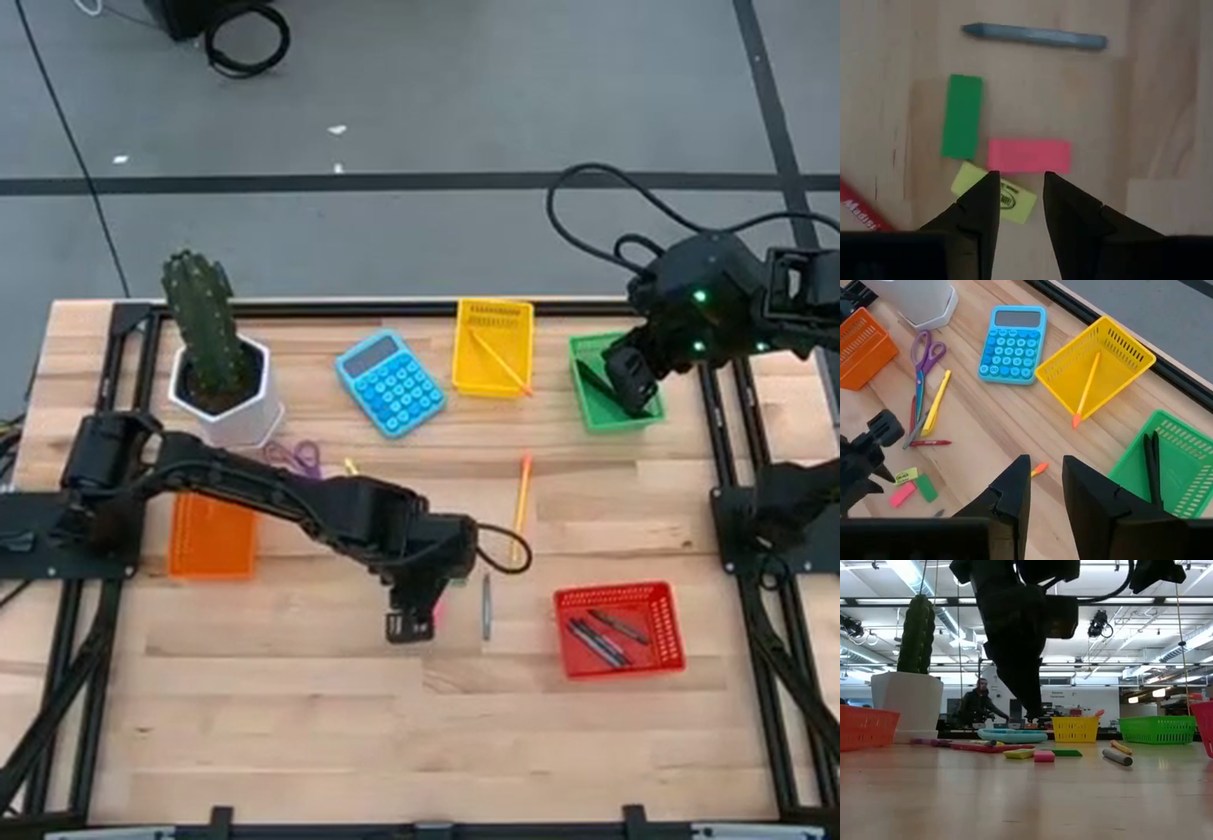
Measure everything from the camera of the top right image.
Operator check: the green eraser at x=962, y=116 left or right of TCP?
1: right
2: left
2
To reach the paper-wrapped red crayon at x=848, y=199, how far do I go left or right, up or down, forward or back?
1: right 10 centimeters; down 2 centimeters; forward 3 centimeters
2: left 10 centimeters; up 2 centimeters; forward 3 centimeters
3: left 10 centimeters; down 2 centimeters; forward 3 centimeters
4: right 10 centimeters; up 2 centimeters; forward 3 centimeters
3
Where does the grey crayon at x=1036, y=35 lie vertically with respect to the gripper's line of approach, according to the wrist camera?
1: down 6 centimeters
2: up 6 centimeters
2
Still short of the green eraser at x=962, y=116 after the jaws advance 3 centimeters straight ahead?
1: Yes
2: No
1
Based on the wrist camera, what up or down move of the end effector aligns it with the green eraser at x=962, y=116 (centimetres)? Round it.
Up 2 centimeters
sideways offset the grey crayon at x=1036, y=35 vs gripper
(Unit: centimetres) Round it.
Right 1 centimeter
